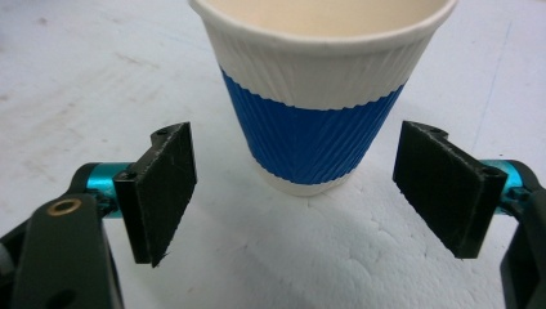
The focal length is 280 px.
Find the blue-banded white paper cup and give the pixel.
(318, 97)
How far does the camera sit from the point at (443, 102) in cm?
Approximately 17.2 cm.
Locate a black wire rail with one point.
Not in view.
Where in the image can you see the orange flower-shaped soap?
No orange flower-shaped soap in this image.
